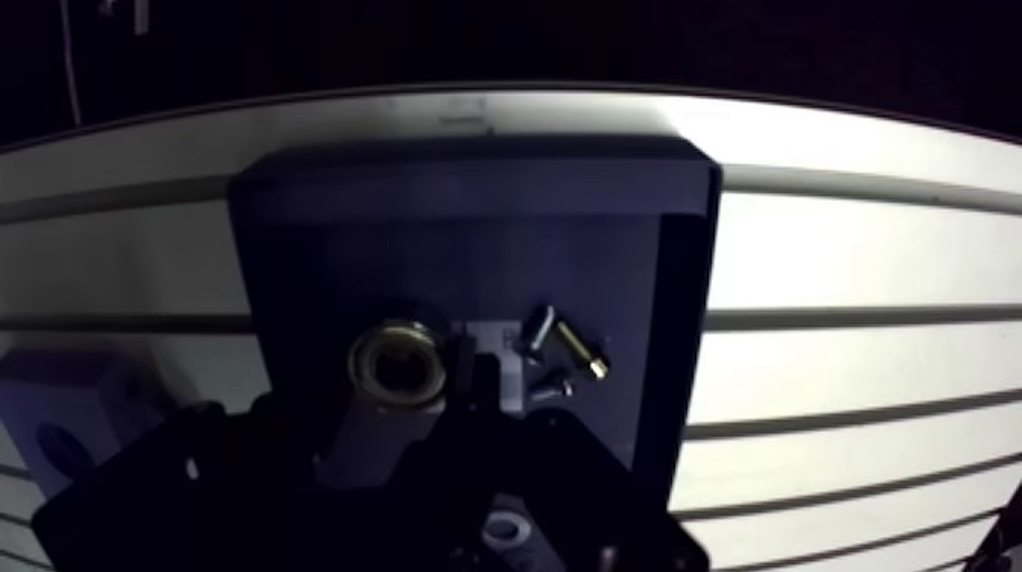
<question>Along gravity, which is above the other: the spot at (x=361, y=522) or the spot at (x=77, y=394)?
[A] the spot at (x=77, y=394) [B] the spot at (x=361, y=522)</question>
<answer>[B]</answer>
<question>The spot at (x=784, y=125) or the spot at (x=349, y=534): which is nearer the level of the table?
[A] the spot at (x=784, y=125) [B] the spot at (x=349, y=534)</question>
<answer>[A]</answer>
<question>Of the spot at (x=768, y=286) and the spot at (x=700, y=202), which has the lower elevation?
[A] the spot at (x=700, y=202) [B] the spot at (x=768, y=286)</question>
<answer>[B]</answer>
